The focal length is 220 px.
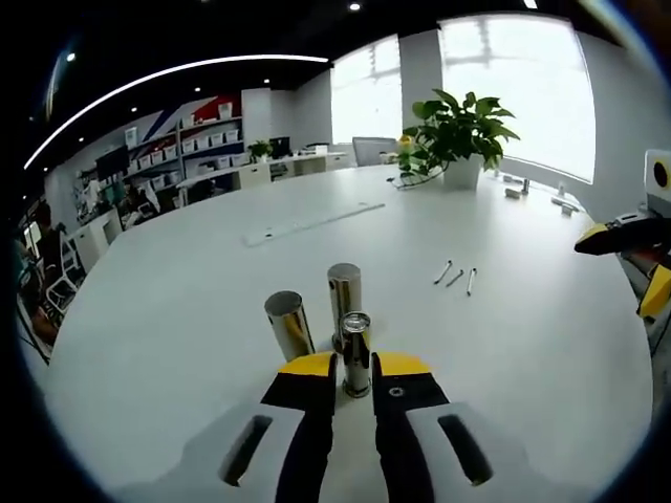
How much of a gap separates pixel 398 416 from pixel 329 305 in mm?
140

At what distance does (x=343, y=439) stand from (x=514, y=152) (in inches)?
101.60

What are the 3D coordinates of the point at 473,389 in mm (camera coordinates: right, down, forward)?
(82, 89, 111)

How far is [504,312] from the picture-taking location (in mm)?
168

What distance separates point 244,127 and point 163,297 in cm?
537.2

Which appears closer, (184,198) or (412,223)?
(412,223)

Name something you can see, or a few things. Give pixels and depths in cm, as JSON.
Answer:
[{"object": "taller pins", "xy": [288, 326], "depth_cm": 10.1}, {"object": "shorter pin", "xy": [354, 352], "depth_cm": 9.7}]

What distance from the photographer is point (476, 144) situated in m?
0.539

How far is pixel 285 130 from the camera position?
15.694 ft

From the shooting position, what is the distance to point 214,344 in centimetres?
15.1

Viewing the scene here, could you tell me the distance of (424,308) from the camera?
18.7 centimetres

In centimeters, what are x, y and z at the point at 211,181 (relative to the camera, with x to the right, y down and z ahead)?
(-237.6, -126.6, 314.4)

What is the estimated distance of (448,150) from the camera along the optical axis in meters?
0.593

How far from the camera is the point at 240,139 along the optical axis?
415.2 cm

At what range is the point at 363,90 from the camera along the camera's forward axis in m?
3.000

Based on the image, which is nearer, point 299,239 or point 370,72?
point 299,239

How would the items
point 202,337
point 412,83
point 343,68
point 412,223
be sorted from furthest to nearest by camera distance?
1. point 343,68
2. point 412,83
3. point 412,223
4. point 202,337

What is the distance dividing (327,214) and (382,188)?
0.274 metres
